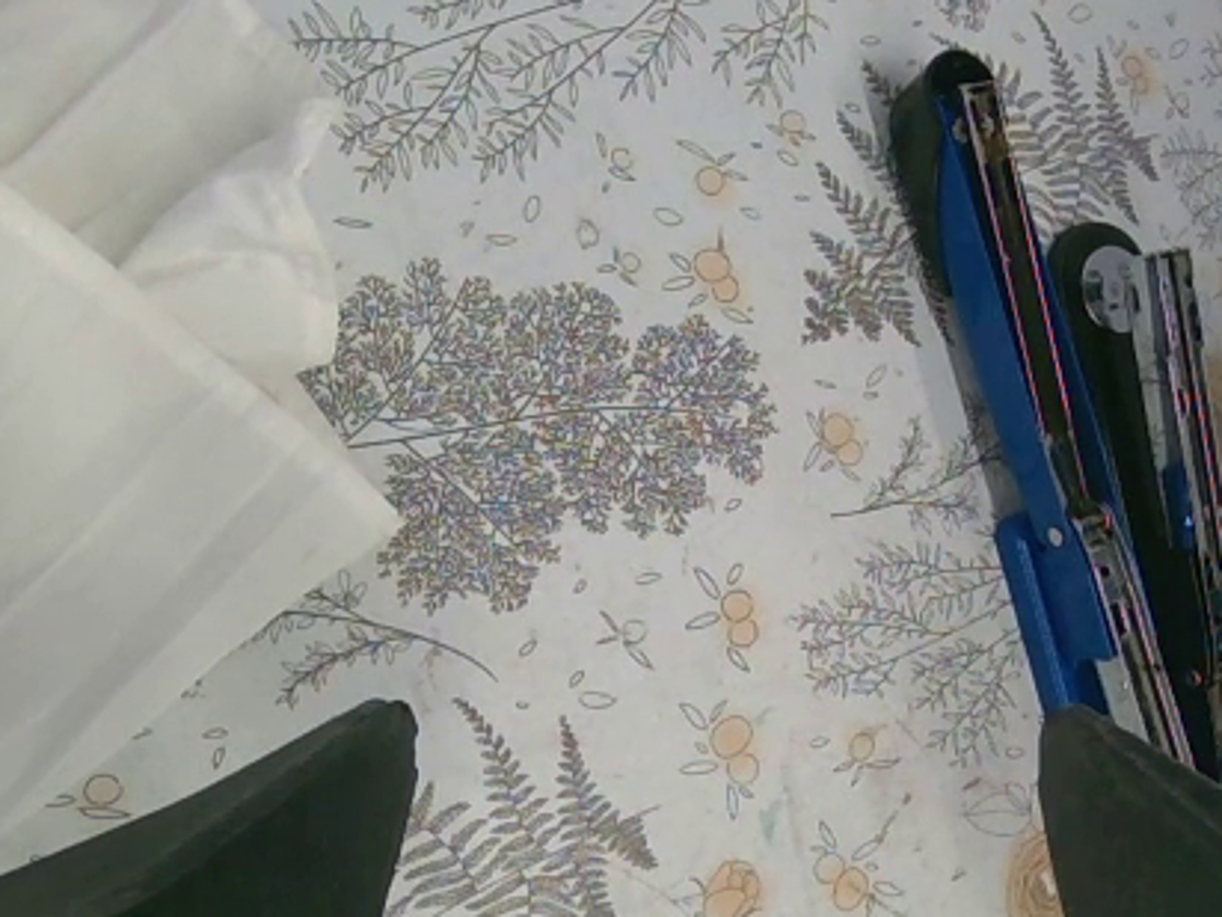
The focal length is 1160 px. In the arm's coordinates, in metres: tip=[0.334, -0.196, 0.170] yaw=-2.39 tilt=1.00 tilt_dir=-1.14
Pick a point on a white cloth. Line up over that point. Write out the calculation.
White cloth: pixel (66, 485)
Spot straight below the gripper: (447, 677)
Gap right in the picture ≈ -0.084 m
Gap up in the picture ≈ 0.040 m
Picture right, in the arm's axes = (cos(yaw), sin(yaw)) = (cos(-2.39), sin(-2.39)) = (-0.731, -0.683)
Picture up, in the arm's axes = (-sin(yaw), cos(yaw)) = (0.683, -0.731)
Move = gap right × picture right + gap up × picture up = -0.084 × (-0.731, -0.683) + 0.040 × (0.683, -0.731) = (0.089, 0.028) m
Target = tip + move = (0.334, -0.196) + (0.089, 0.028) = (0.423, -0.168) m
Distance to move = √(0.089² + 0.028²) = 0.093 m
Already lined up (within 0.02 m)? 0.093 ≥ 0.02, so no
